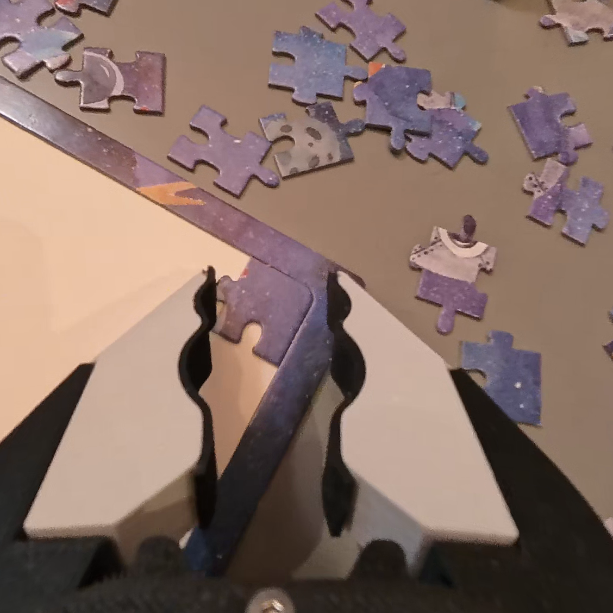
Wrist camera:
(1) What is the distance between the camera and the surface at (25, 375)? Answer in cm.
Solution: approx. 14 cm
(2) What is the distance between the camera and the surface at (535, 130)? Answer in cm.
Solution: approx. 20 cm
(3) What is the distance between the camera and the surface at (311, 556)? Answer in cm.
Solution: approx. 14 cm
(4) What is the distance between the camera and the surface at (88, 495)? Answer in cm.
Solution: approx. 6 cm
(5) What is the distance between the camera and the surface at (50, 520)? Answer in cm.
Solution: approx. 6 cm
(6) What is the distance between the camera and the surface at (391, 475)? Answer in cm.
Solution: approx. 7 cm
